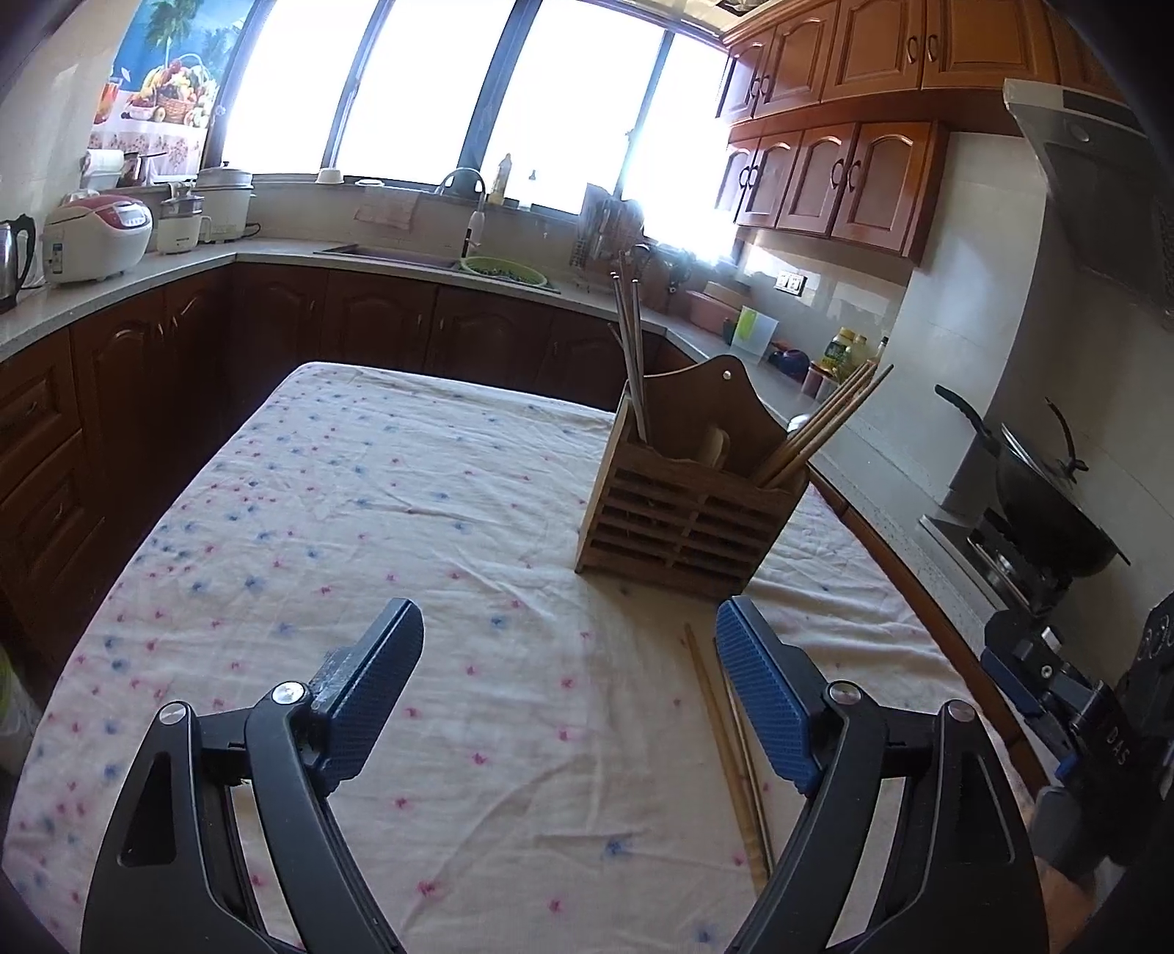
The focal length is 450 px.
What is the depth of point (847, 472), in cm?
63.1
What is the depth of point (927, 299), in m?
0.725
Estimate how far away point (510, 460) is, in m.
0.473
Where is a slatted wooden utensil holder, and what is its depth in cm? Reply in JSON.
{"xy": [682, 525], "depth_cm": 32.5}
